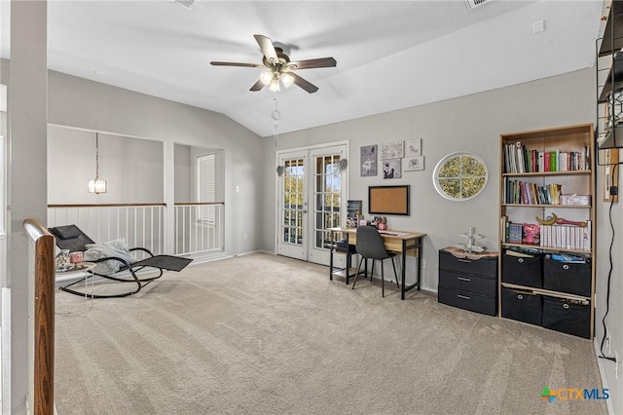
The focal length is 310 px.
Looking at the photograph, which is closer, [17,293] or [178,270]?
[17,293]

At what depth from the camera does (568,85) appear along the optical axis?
3.05 m

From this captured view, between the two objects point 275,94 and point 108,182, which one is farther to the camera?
point 108,182

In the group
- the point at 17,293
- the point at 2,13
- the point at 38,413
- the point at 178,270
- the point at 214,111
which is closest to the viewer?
the point at 38,413

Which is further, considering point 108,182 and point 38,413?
point 108,182

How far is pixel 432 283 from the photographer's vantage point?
13.3 ft

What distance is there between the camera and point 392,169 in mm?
4449

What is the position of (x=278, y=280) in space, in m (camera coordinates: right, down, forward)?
(-0.48, 1.06, 4.48)

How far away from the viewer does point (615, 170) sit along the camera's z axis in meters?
2.06

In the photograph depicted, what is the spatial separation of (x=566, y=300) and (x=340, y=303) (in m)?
2.15

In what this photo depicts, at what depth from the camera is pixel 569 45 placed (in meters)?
2.78

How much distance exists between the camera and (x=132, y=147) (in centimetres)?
630

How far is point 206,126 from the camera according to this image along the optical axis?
564 cm

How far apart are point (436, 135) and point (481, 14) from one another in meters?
1.53

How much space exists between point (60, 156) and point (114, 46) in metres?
3.29

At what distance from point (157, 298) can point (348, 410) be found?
2.74m

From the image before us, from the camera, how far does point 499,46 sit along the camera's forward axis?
9.77 ft

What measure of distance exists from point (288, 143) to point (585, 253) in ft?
15.4

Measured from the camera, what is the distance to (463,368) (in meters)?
2.24

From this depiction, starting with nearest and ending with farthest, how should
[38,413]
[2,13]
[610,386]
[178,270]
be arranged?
[38,413] < [610,386] < [2,13] < [178,270]

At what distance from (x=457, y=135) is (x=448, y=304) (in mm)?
2040

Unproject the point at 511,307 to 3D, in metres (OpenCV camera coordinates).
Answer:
(2.02, 1.01, 3.09)

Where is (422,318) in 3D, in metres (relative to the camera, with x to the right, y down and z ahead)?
(1.15, 1.14, 3.15)
